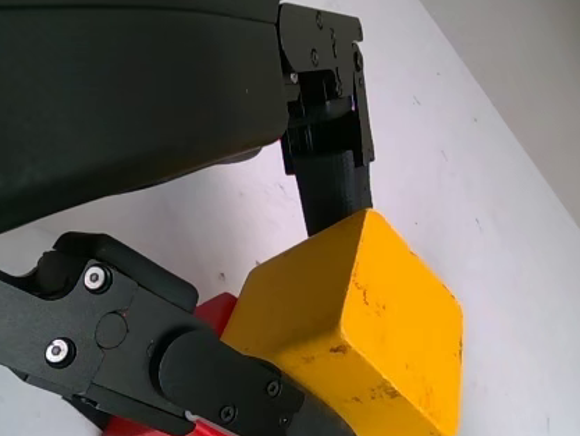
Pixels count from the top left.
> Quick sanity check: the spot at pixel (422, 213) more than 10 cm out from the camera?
yes
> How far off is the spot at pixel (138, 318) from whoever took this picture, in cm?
approx. 8.2 cm
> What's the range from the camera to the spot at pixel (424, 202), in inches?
approx. 14.3 in
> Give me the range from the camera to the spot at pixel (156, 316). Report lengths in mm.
approx. 84 mm
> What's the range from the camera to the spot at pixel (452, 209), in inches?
approx. 15.5 in
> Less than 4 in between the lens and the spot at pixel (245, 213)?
no
